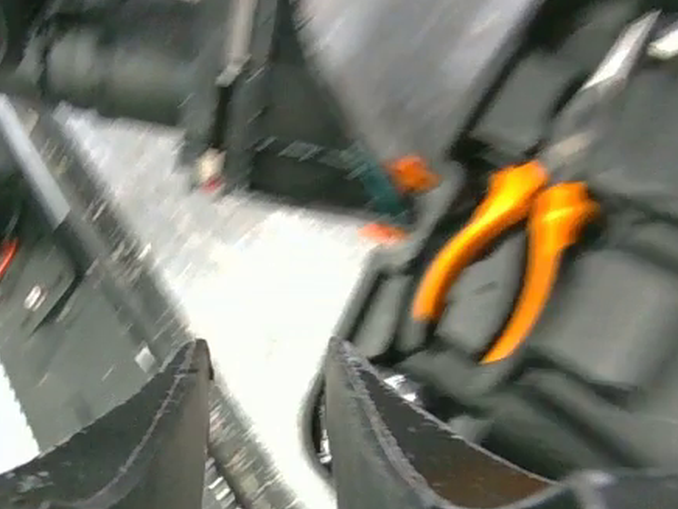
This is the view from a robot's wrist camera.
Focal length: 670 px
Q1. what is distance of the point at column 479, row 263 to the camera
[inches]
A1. 11.1 in

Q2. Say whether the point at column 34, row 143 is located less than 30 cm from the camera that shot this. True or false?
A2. false

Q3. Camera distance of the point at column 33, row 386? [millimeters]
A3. 443 mm

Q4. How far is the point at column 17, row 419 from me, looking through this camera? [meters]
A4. 0.445 m

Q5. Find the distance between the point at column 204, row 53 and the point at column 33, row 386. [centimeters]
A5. 30.5 cm

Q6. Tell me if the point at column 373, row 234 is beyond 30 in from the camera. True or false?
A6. false

